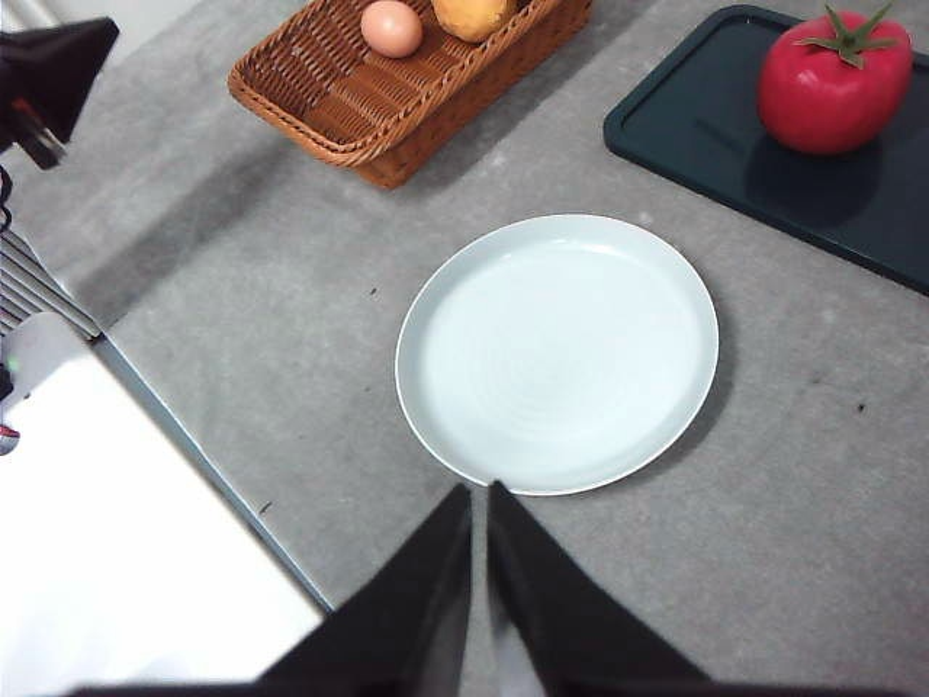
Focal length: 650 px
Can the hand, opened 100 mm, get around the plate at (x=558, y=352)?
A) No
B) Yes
A
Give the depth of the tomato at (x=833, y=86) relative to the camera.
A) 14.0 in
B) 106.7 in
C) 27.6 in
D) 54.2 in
A
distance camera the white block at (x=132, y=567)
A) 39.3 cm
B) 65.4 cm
A
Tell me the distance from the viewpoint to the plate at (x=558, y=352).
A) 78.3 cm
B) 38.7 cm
B
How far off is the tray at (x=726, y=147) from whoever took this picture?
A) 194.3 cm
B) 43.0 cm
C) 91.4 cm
B
